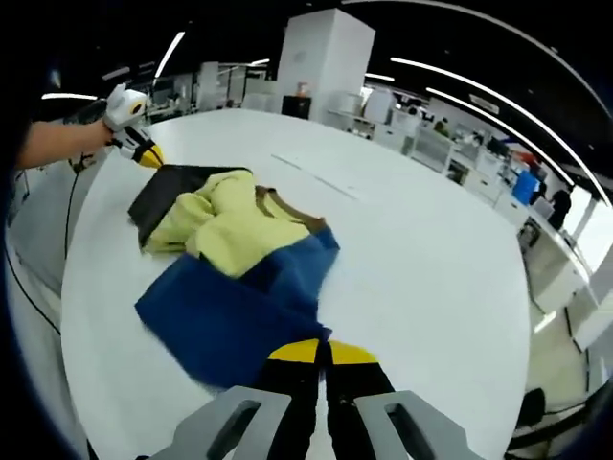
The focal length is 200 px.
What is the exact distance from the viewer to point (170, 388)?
0.105 metres

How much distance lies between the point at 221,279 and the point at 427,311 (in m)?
0.228

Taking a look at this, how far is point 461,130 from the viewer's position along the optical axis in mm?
4083

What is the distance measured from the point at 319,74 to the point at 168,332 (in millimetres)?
3106

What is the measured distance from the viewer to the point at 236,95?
409.7 cm

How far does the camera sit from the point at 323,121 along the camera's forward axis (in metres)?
2.550

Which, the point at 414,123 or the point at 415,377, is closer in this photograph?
the point at 415,377

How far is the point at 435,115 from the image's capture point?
4.397 metres

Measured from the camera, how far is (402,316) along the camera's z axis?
20.3 cm

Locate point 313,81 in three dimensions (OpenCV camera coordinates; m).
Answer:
(-0.041, -2.285, 2.168)

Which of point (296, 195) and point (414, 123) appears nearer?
point (296, 195)

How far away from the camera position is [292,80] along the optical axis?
2343 millimetres

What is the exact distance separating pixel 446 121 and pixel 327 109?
4471 mm

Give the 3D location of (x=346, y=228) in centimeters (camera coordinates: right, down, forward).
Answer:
(4.6, -2.5, 30.9)

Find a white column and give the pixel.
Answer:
(321, 57)

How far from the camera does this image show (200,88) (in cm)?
348.6

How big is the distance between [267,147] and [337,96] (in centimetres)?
270.4

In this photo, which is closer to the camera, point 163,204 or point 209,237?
point 209,237
